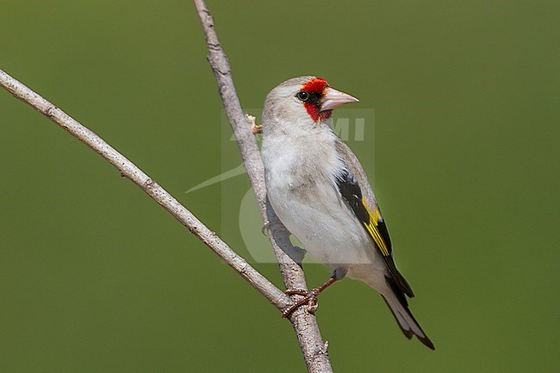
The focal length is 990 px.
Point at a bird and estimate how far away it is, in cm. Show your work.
Location: (328, 195)
Opposite edges: (276, 86), (429, 347)
Span in pixels = √((429 - 276)² + (347 - 86)²) = 303 px
Real span ≈ 12.3 cm
Distance from the camera = focal length × real span / span in pixels = 990 × 12.3 / 303 = 40.2 cm
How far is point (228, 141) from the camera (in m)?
0.428
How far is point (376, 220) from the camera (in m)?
0.413
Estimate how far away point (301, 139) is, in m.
0.403
